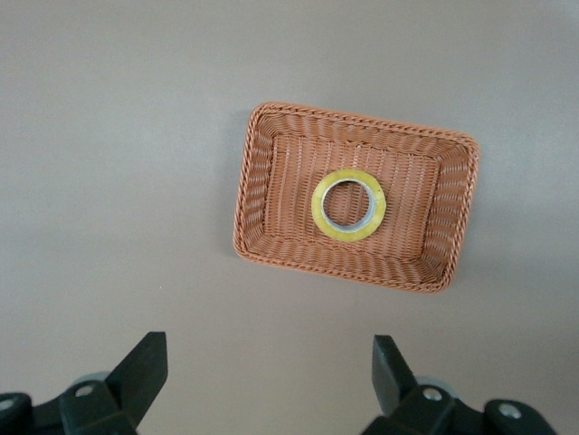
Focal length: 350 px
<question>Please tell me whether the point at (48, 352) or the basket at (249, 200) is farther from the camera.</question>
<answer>The point at (48, 352)</answer>
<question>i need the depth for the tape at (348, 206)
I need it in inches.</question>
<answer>Approx. 23.1in</answer>
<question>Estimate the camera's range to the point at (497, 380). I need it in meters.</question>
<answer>Approx. 0.603m</answer>
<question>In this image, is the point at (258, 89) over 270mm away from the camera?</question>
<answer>Yes</answer>
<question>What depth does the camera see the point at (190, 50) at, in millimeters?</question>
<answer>Approx. 567mm</answer>
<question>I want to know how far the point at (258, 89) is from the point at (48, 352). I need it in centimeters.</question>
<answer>Approx. 62.0cm</answer>
